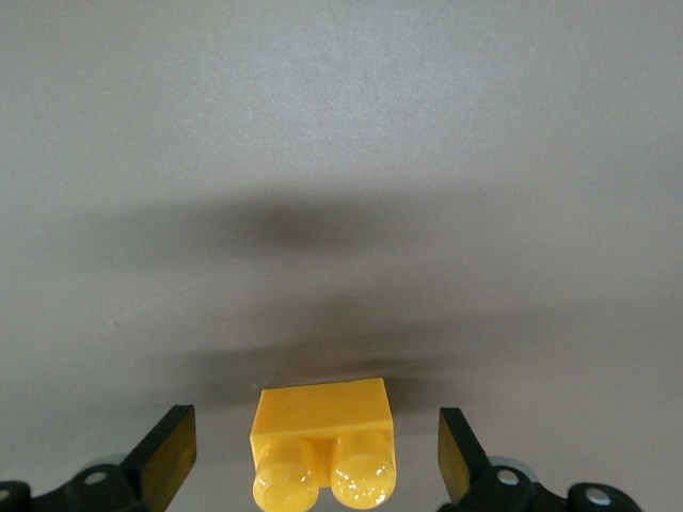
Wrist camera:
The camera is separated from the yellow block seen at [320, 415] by 185 mm.
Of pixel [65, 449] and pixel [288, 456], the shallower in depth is pixel [288, 456].
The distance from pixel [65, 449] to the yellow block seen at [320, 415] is 137 mm.
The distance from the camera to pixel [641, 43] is 181 mm.
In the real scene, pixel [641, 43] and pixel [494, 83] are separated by 67 mm, point to point.
